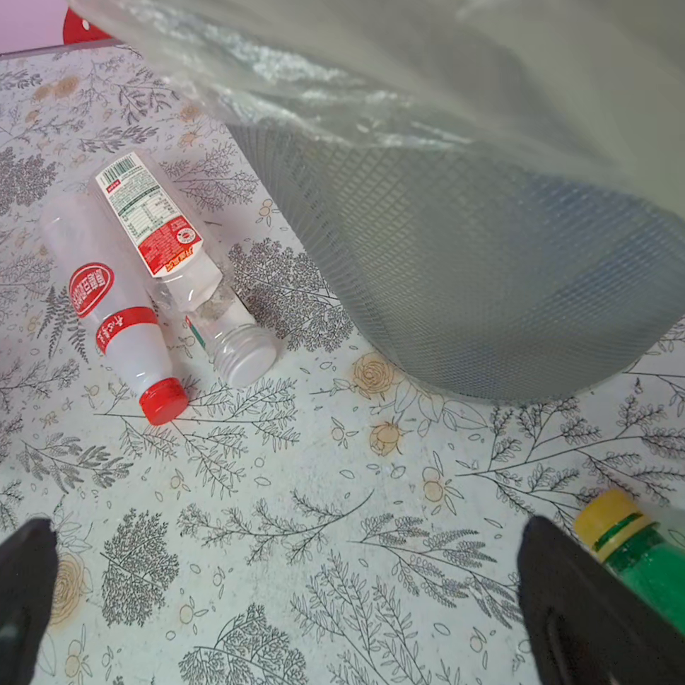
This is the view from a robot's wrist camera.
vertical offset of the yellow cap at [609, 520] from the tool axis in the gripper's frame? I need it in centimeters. The up/down move of the end effector in its own frame that lines it up with the yellow cap at [609, 520] is 10.6 cm down.
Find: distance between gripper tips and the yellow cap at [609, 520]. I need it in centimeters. The separation between the fingertips and the yellow cap at [609, 520] measures 20.3 cm.
